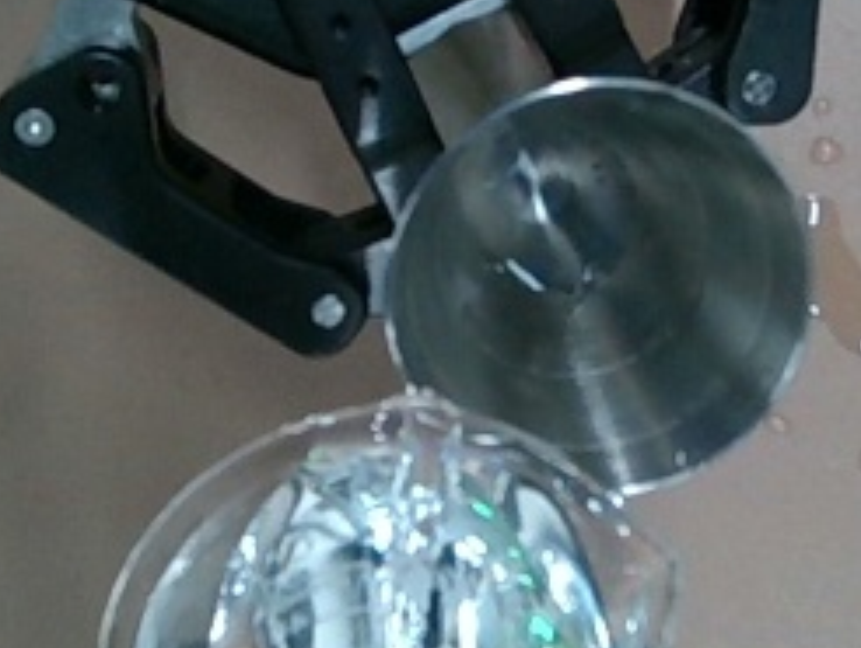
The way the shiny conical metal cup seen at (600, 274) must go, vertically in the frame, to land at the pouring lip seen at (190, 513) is down.
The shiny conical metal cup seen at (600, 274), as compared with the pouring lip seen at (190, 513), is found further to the right in the image.
